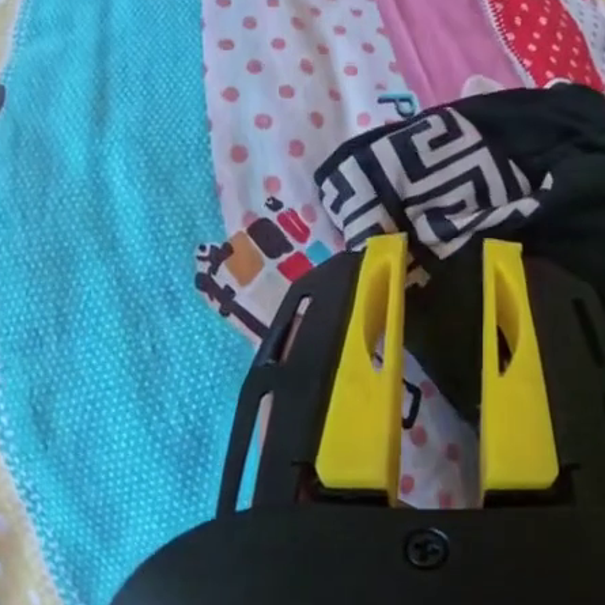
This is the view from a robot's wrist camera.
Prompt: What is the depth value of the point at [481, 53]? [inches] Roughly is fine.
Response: 8 in

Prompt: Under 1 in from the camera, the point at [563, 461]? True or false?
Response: false

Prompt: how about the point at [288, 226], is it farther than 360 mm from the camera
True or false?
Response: false

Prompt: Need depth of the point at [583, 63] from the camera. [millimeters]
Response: 217 mm

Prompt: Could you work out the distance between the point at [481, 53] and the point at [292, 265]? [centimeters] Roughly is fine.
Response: 19 cm

